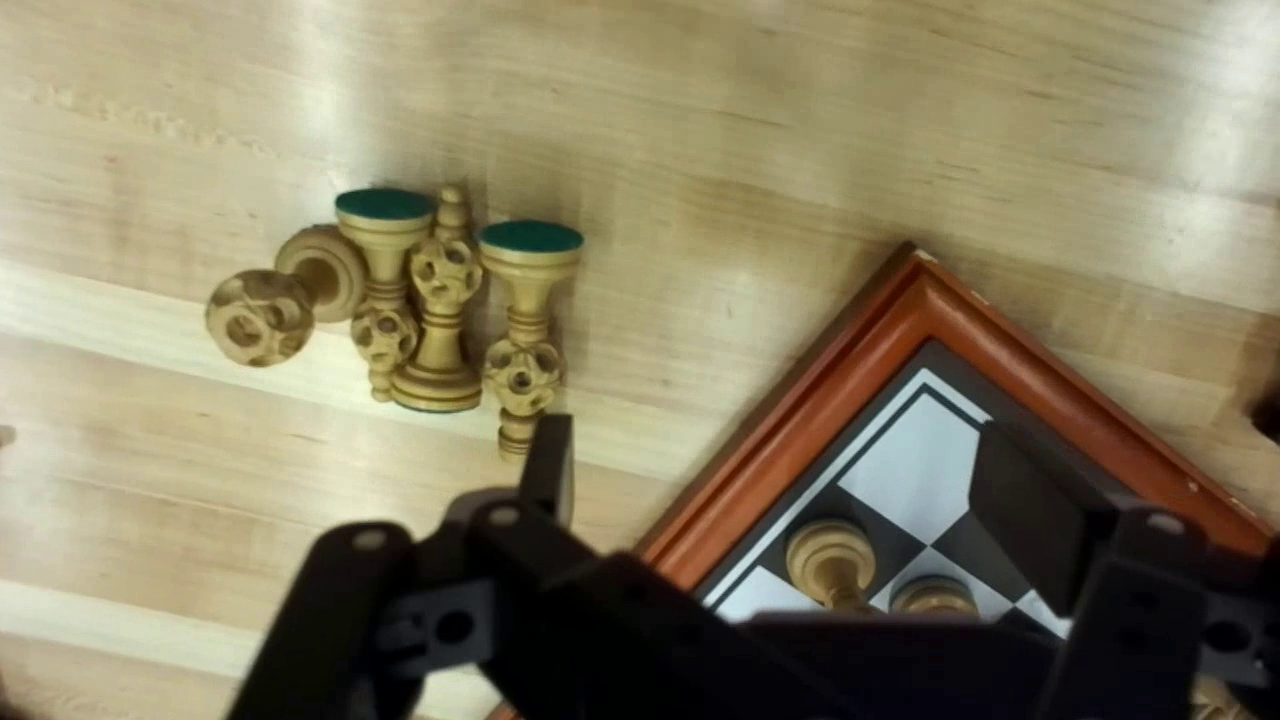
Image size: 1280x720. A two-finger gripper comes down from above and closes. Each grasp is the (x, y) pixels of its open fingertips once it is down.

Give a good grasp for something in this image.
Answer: [[517, 193], [565, 410]]

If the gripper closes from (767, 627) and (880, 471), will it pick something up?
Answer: Yes

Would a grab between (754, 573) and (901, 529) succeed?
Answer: Yes

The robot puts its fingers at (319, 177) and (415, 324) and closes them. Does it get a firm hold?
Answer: No

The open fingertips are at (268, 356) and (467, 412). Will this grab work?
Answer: No

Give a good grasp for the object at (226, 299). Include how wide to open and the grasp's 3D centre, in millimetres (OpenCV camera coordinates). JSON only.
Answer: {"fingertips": [[247, 223], [350, 360]], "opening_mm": 47, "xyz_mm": [-98, -19, 212]}

